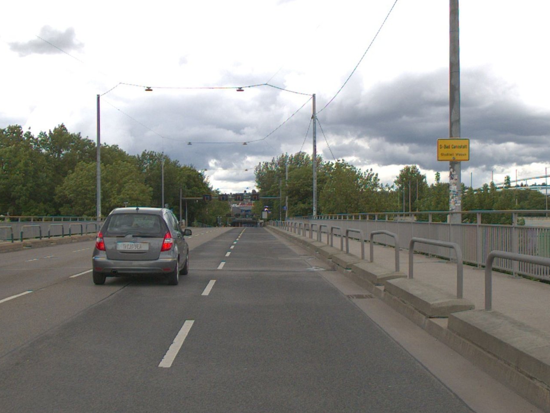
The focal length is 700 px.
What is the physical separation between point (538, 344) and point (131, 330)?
488cm

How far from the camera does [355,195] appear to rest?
62.0m

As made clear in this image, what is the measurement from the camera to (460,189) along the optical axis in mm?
64879

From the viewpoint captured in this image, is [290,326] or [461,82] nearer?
[290,326]

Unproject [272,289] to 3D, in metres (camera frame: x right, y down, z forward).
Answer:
(-0.04, 1.54, 13.52)

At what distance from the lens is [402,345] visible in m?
8.00

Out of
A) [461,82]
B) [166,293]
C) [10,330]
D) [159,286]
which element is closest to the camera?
[10,330]

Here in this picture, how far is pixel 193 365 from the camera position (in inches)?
272

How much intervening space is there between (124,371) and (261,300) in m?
5.64

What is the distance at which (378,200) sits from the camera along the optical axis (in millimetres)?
61508

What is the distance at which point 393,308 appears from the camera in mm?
11007

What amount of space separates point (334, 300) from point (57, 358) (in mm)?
5924

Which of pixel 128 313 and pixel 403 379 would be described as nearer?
pixel 403 379

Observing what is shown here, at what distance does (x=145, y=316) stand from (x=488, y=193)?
188 feet

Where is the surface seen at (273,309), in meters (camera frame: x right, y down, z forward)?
(-0.02, 1.54, 10.94)

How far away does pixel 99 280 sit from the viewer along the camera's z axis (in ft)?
45.3

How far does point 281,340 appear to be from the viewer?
27.3ft

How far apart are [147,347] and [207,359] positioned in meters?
0.95

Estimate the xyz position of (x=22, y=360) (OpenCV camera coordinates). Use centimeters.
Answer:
(-255, 147, 702)

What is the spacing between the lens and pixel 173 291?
43.5 ft

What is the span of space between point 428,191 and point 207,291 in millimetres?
56571

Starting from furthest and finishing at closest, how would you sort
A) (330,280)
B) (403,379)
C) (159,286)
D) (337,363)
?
(330,280) → (159,286) → (337,363) → (403,379)

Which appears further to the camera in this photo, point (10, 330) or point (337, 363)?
point (10, 330)
